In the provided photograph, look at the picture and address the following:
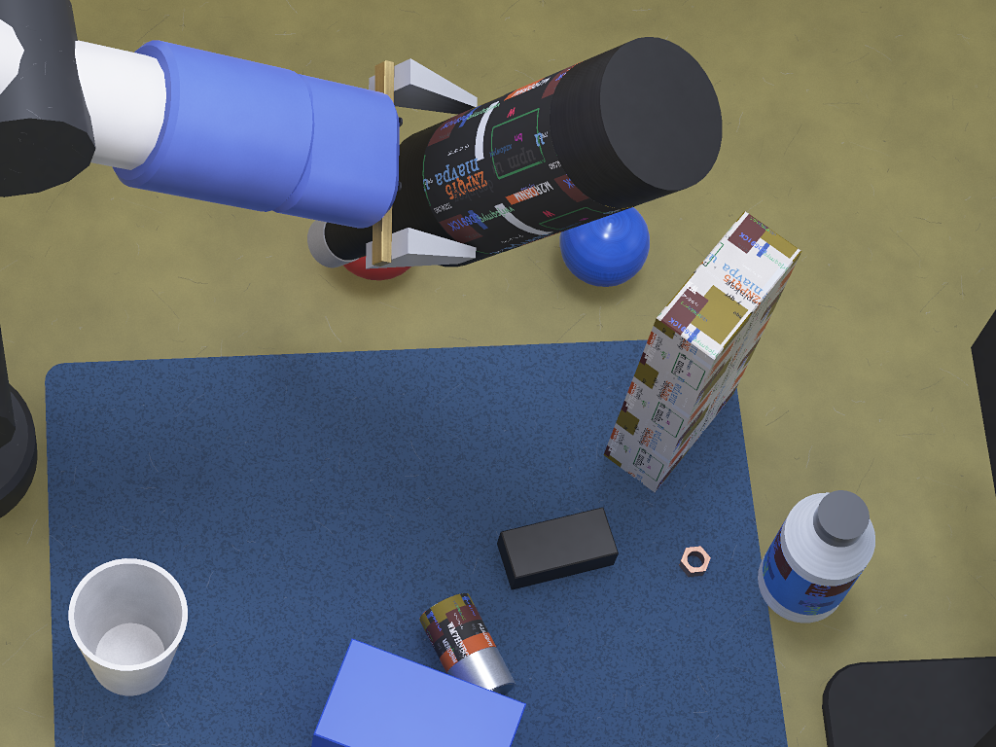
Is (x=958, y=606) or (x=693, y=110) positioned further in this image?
(x=958, y=606)

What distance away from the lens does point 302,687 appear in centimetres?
154.4

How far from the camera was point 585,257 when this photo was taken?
163.4 centimetres

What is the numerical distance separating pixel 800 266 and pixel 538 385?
0.20m

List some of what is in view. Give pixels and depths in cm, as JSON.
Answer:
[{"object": "cup", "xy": [128, 623], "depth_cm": 154.4}, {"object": "bottle", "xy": [817, 556], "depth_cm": 151.8}]

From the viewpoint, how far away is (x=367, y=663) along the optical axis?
148.1cm

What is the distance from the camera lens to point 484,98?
1.72m

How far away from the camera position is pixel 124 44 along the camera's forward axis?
1709 millimetres

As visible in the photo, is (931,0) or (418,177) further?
(931,0)

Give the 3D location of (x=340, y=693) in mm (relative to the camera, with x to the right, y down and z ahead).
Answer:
(-88, 179, 1473)

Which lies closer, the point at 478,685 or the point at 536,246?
the point at 478,685

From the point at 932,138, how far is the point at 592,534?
0.38m

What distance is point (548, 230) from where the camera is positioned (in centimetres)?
133.6

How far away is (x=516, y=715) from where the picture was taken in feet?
4.85

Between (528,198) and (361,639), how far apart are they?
1.188 ft

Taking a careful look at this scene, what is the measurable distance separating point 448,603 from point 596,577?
103 millimetres

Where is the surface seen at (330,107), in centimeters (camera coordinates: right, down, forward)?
(-8.3, -13.2, 131.2)

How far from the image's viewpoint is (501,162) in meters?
1.31
